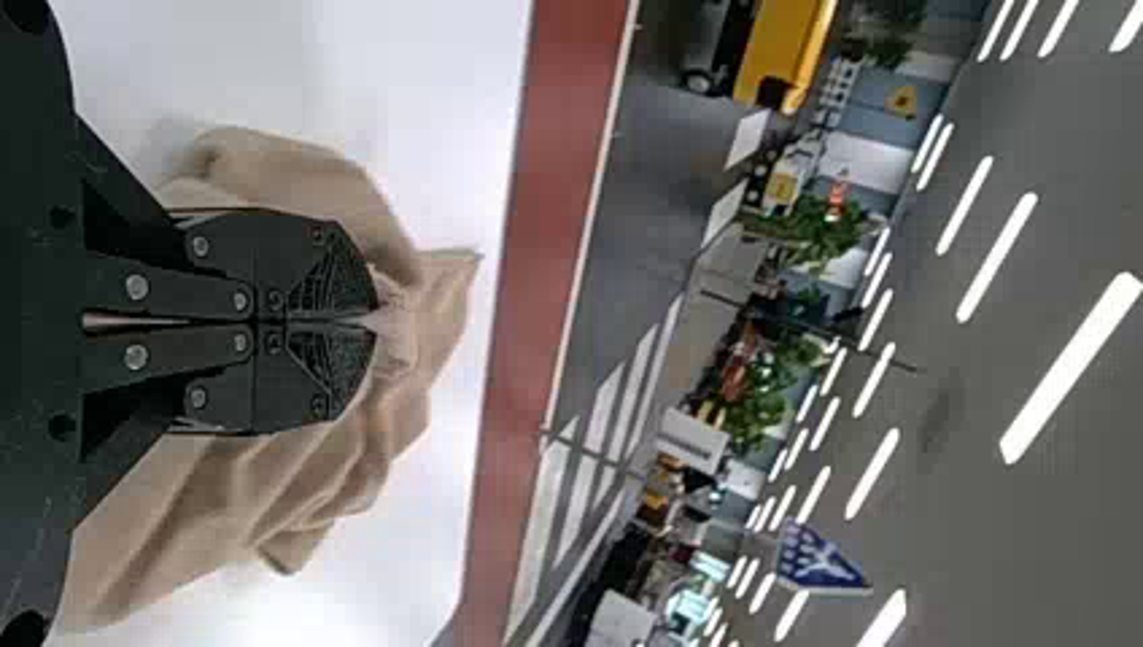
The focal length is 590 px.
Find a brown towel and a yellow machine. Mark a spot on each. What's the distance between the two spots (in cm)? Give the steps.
Brown towel: pixel (219, 502), depth ≈ 34.1 cm
Yellow machine: pixel (764, 84), depth ≈ 354.6 cm
Gap in the image plane ≈ 207.5 cm
Depth gap = 354.6 − 34.1 = 320.5 cm
Straight-line distance = √(gap in the image plane² + depth gap²) = √(207.5² + 320.5²) = 381.8 cm
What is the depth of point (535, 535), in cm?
462.6
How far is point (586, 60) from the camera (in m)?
2.533
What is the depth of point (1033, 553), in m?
2.987
